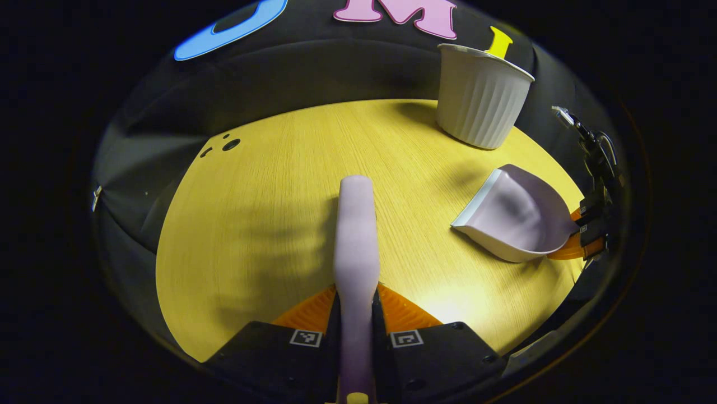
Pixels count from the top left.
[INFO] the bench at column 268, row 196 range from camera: 0.217 m
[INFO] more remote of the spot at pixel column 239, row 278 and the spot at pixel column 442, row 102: the spot at pixel column 442, row 102
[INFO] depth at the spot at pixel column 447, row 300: 0.142 m
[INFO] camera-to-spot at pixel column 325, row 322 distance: 0.077 m
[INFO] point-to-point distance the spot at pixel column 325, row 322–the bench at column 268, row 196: 0.192 m
